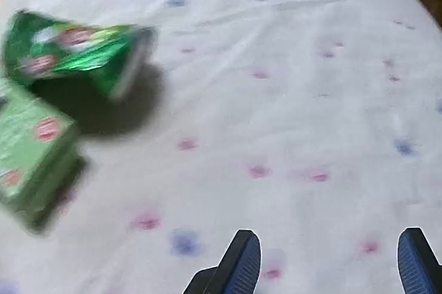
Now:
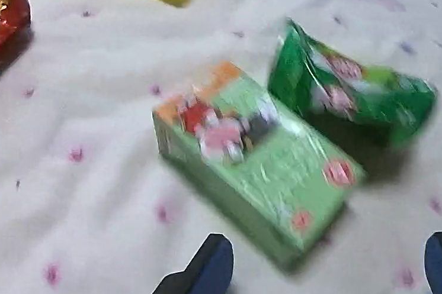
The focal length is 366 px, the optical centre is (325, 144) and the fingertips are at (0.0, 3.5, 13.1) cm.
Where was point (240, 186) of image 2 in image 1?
out of view
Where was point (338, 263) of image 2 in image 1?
[76, 214]
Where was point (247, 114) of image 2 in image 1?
out of view
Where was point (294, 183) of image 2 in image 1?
[10, 146]
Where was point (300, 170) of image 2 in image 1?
[16, 134]
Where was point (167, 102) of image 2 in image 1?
out of view
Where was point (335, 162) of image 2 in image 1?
[45, 121]
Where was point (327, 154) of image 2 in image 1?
[41, 115]
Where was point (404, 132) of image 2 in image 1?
[106, 78]
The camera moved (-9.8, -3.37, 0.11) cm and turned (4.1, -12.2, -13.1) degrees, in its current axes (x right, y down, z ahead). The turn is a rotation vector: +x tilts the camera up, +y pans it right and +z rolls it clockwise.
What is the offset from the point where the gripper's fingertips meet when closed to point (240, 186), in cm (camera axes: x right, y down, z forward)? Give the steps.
In image 1: out of view, so can't triangulate
Estimated depth ≈ 13.6 cm
Right of the camera = (x - centre x) · depth / focal length = (240 - 325) · 13.6 / 366 = -3.2 cm
Down from the camera = (y - centre y) · depth / focal length = (186 - 144) · 13.6 / 366 = 1.6 cm
Offset = (right, down, depth) - fingertips = (-3.2, 1.6, 13.6) - (0.0, 3.5, 13.1) = (-3.2, -1.9, 0.5) cm
Is that point where the fingertips would close? maybe
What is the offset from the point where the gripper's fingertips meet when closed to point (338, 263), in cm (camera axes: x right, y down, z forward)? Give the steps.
In image 1: (76, 214)
Lens distortion: too large to triangulate
Estimated depth ≈ 16.3 cm
Right of the camera ≈ 0.6 cm
Down from the camera ≈ 5.5 cm
Offset = (right, down, depth) - fingertips = (0.6, 5.5, 16.3) - (0.0, 3.5, 13.1) = (0.6, 2.0, 3.2) cm
Is that point where the fingertips would close? no
